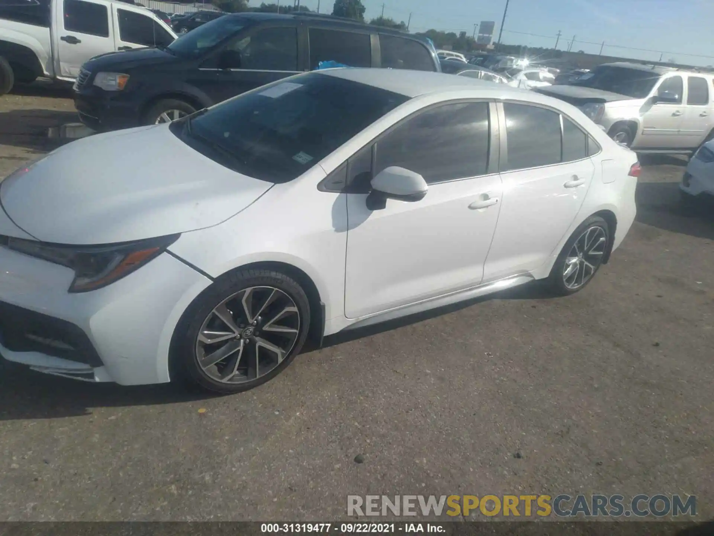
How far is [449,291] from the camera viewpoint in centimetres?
391

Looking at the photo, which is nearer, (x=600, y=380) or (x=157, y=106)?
(x=600, y=380)

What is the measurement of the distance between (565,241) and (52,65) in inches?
378

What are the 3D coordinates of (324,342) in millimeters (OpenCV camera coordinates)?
(-216, 486, 3744)

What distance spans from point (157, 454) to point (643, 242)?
604 centimetres

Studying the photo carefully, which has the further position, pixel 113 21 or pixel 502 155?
pixel 113 21

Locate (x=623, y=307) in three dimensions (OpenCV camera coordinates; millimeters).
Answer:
(2301, 342, 4938)

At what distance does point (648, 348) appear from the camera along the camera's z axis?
14.2ft

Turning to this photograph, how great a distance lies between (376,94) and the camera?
3666 mm

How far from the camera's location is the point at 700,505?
2.90m

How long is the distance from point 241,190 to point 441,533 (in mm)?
1936

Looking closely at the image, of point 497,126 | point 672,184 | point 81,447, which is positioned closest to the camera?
point 81,447

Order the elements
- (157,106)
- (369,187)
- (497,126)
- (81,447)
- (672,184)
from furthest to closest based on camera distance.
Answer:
(672,184) > (157,106) > (497,126) > (369,187) > (81,447)

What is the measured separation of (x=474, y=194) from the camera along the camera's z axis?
3727 mm

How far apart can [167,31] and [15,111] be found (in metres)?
3.16

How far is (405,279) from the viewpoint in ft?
11.8

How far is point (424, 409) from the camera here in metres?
3.29

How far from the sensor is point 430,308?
3.87 meters

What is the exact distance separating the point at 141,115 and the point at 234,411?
4.83 metres

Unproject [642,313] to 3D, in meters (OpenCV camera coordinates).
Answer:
(2.43, 0.39, 4.88)

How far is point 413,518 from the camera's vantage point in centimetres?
260

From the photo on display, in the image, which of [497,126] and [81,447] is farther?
[497,126]

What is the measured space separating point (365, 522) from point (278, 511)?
0.39 metres
